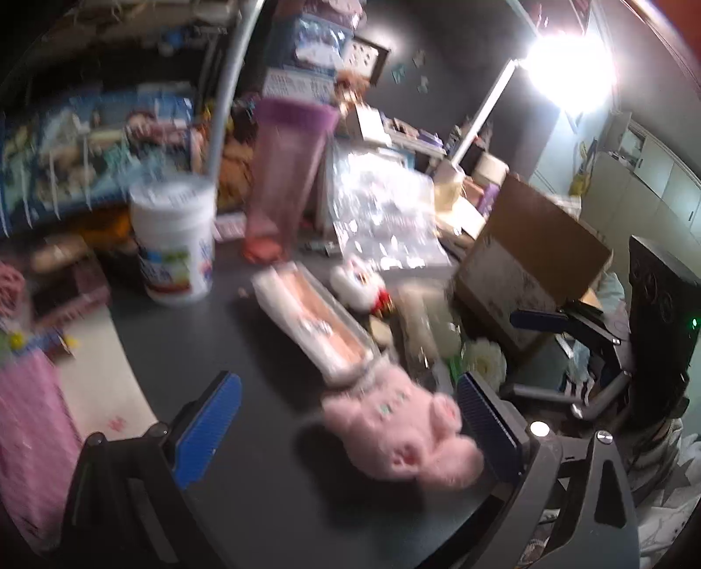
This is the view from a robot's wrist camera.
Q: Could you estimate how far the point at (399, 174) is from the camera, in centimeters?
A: 38.3
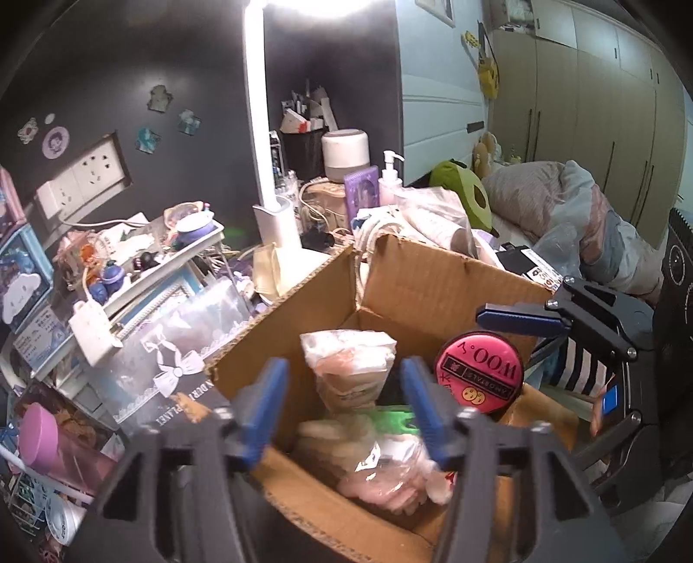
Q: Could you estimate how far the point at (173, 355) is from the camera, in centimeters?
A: 24.9
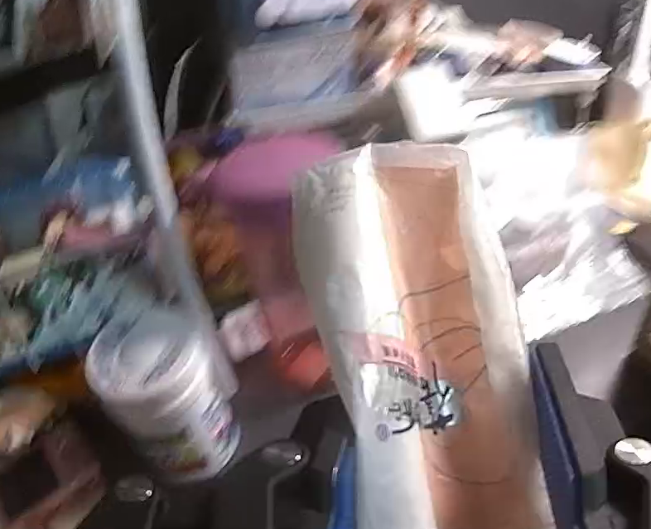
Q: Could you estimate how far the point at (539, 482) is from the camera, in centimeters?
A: 8.8
